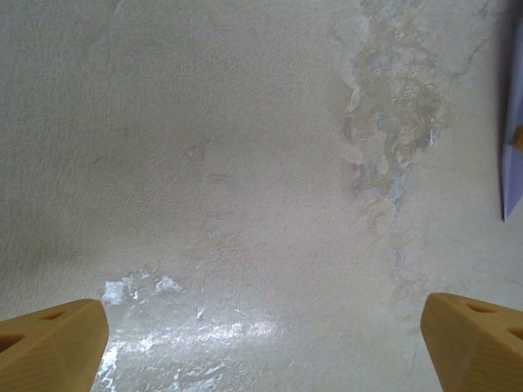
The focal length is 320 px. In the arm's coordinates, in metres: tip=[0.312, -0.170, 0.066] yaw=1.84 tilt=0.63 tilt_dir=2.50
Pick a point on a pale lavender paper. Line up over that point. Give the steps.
Pale lavender paper: pixel (512, 158)
Where the gripper would land: (202, 264)
Offset right in the picture ≈ 0.253 m
Offset up in the picture ≈ 0.049 m
Picture right, in the arm's axes = (cos(yaw), sin(yaw)) = (cos(1.84), sin(1.84)) = (-0.266, 0.964)
Picture up, in the arm's axes = (-sin(yaw), cos(yaw)) = (-0.964, -0.266)
Move = offset right * picture right + offset up * picture up = 0.253 * (-0.266, 0.964) + 0.049 * (-0.964, -0.266) = (-0.115, 0.231) m
Goal = tip + move = (0.312, -0.170) + (-0.115, 0.231) = (0.197, 0.061) m
Length of the move = sqrt((-0.115)^2 + 0.231^2) = 0.258 m
Lined up already (within 0.02 m)? 0.258 >= 0.02, so no
